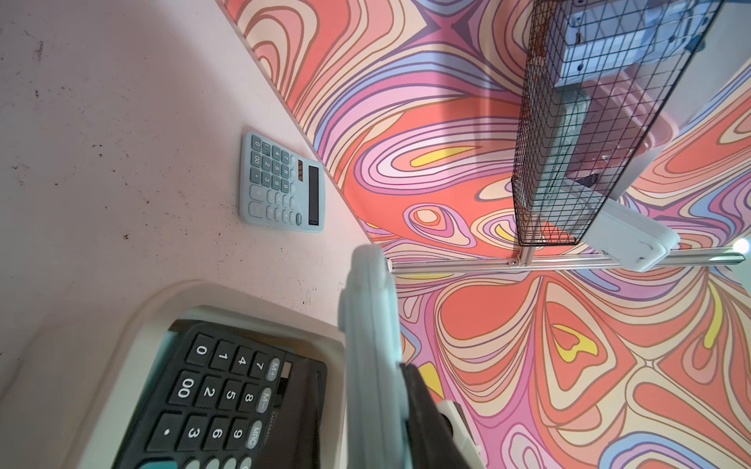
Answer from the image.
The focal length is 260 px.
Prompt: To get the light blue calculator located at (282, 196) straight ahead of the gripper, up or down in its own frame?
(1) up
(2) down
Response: (2) down

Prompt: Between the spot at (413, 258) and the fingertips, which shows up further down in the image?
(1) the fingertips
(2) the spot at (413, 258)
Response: (1) the fingertips

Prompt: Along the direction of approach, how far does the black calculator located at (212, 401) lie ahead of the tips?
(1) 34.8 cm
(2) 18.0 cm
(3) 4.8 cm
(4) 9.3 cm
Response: (3) 4.8 cm

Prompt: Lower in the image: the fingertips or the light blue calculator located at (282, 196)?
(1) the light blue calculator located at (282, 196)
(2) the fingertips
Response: (2) the fingertips

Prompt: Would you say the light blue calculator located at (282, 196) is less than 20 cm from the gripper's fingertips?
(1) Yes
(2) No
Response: (2) No

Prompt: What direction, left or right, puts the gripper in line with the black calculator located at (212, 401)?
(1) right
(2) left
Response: (2) left

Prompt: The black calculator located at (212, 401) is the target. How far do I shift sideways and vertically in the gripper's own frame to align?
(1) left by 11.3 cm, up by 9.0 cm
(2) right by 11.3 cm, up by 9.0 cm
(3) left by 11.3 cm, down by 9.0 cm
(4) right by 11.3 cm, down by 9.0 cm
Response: (3) left by 11.3 cm, down by 9.0 cm

